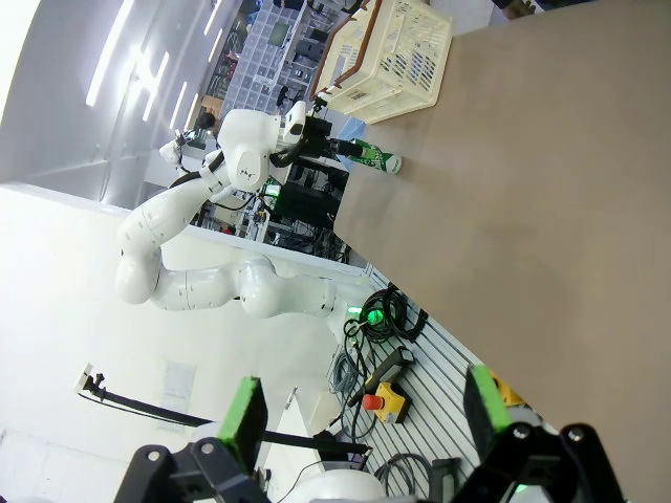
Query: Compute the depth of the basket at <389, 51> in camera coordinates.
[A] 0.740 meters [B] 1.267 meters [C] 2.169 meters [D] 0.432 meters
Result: A
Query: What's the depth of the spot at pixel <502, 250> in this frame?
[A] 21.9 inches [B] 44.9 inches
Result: A
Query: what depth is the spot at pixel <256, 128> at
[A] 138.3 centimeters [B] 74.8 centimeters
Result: B
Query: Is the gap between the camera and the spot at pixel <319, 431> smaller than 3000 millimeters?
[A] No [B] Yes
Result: B
